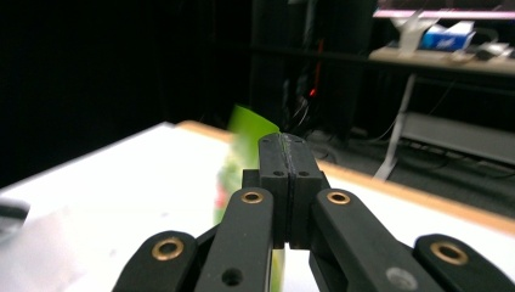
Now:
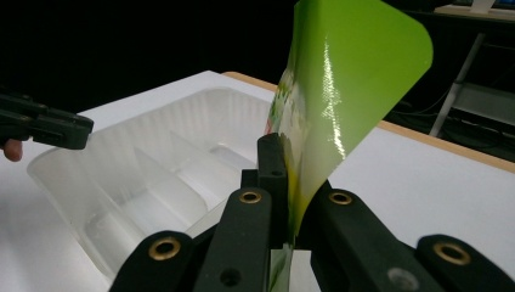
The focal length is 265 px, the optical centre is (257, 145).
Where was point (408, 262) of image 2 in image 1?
on the gripper
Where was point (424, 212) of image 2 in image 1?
hidden
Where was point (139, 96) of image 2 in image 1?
[88, 158]
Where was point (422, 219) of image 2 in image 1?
hidden
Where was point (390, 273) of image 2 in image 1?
on the gripper
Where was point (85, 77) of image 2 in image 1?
[35, 132]
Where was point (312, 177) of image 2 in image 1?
moved
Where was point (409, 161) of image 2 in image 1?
hidden
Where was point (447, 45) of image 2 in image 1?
[390, 79]
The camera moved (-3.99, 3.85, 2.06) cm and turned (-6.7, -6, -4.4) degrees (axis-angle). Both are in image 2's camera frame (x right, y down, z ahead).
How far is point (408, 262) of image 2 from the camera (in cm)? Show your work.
In image 1: it moves with the camera, so can't triangulate
Depth ≈ 5.0 cm
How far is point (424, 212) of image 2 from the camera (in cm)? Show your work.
In image 1: hidden, so can't triangulate
Depth ≈ 29.8 cm
